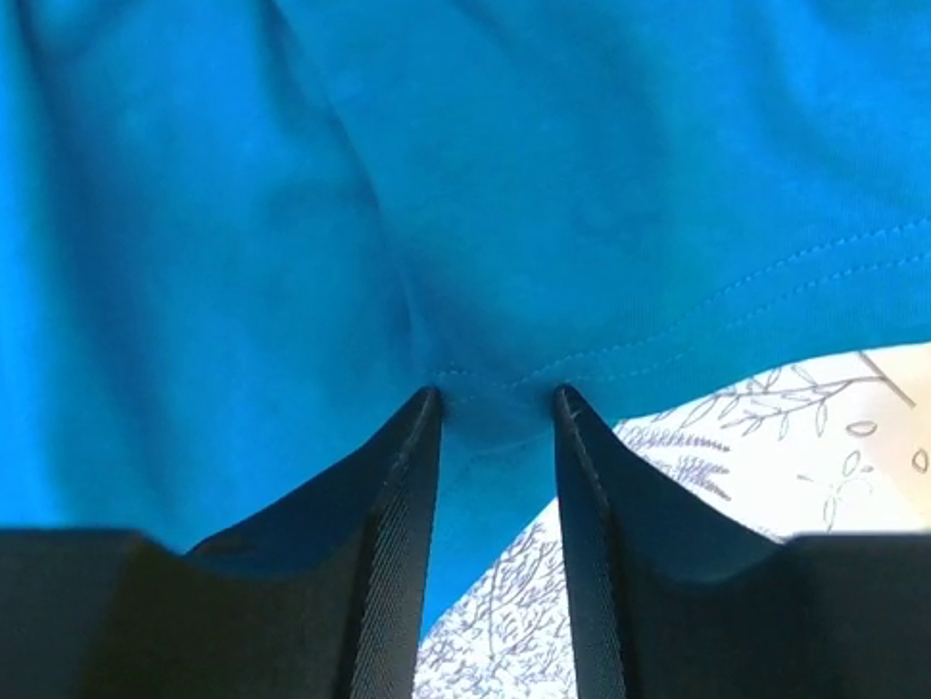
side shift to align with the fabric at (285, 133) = Left 1.4 inches
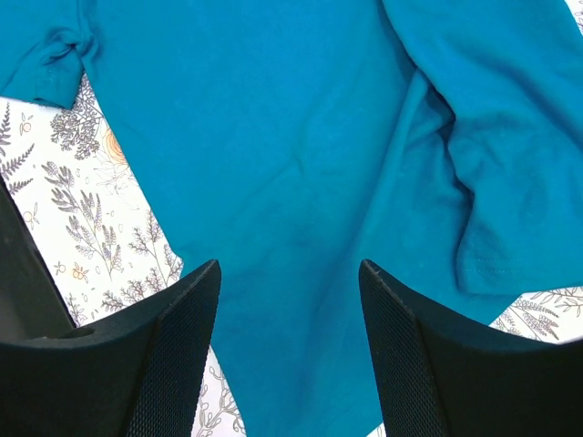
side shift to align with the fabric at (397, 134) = Right 2.6 inches
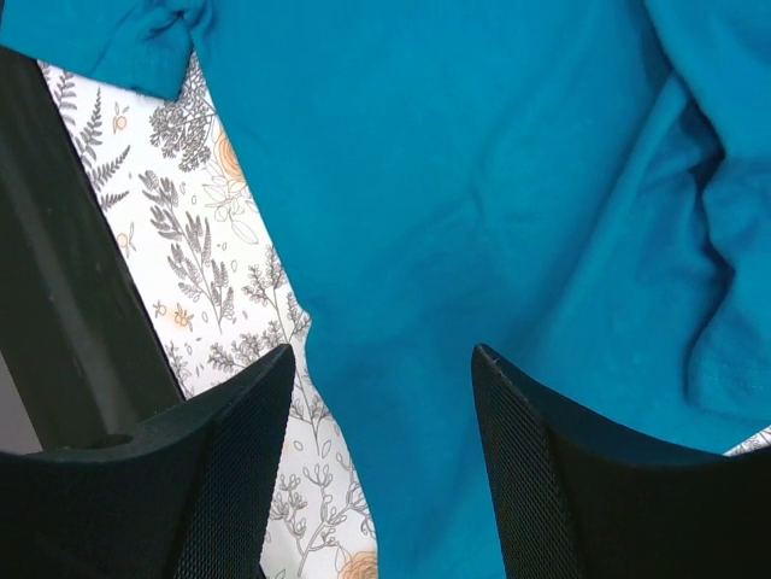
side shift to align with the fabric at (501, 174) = Right 2.3 inches
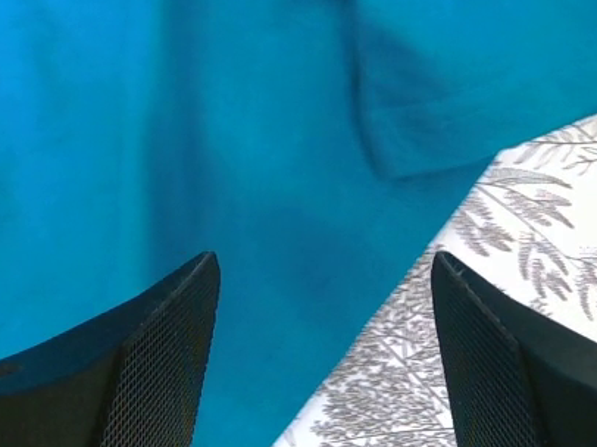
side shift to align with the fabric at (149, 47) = Left 2.2 inches
